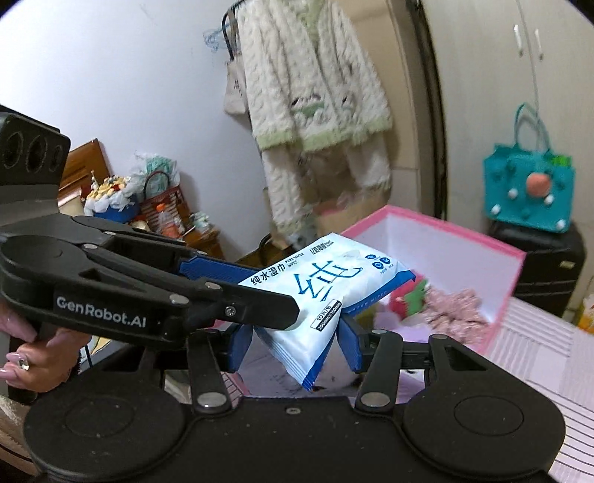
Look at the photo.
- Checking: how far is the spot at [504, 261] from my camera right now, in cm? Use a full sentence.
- The spot at [504, 261] is at a depth of 24.5 cm.
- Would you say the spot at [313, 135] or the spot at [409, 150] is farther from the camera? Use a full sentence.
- Between the spot at [313, 135] and the spot at [409, 150], the object deeper in the scene is the spot at [409, 150].
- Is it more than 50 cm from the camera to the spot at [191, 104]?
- yes
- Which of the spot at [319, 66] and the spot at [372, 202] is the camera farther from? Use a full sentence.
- Measured from the camera, the farther of the spot at [319, 66] and the spot at [372, 202] is the spot at [372, 202].
